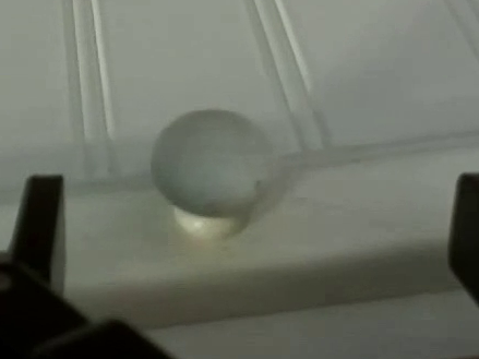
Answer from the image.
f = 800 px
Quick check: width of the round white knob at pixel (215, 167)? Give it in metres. 0.025 metres
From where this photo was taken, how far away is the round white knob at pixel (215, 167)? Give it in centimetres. 16.9 centimetres
